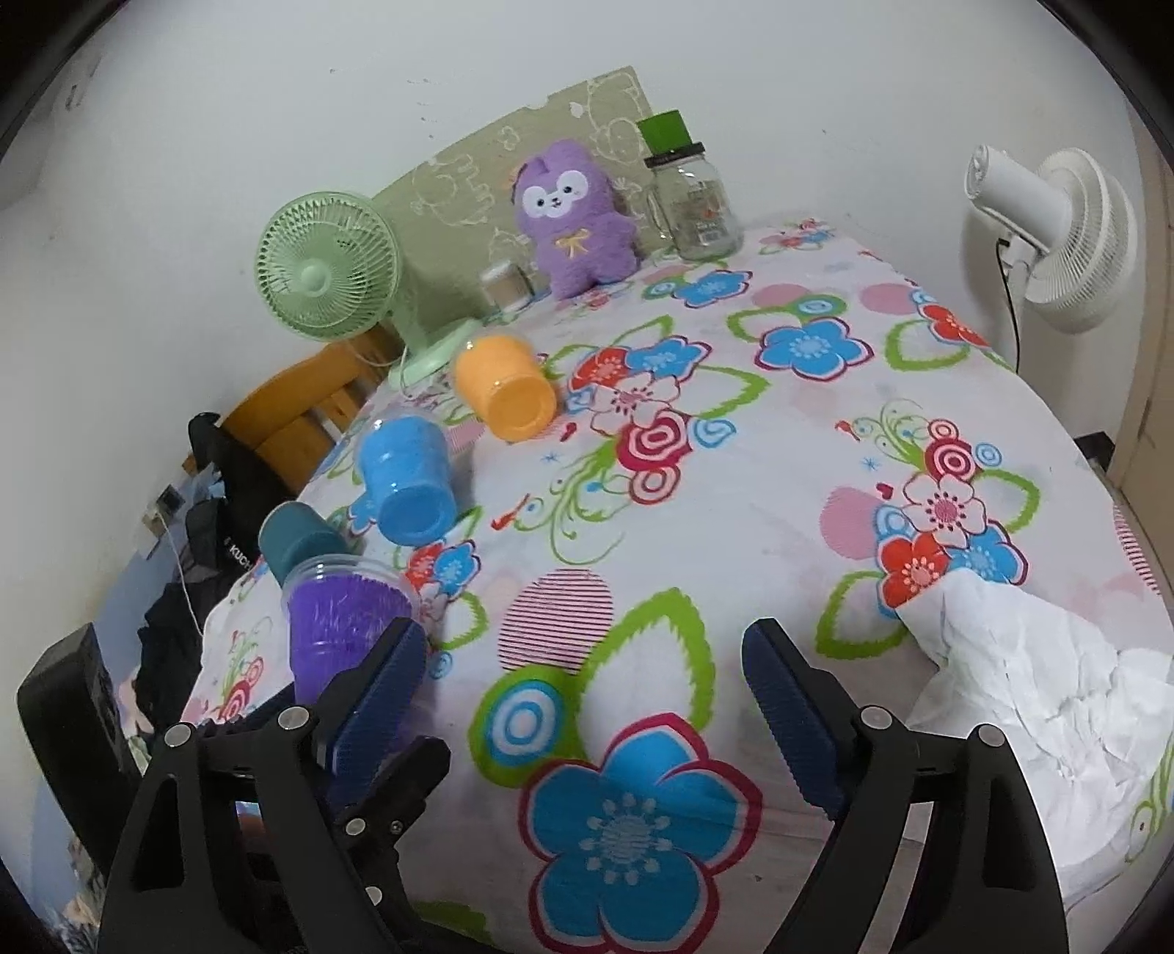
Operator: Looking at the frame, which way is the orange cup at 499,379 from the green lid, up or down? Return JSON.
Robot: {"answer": "down"}
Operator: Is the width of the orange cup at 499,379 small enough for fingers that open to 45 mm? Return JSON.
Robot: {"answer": false}
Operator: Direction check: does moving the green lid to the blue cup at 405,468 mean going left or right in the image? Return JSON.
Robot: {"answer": "left"}
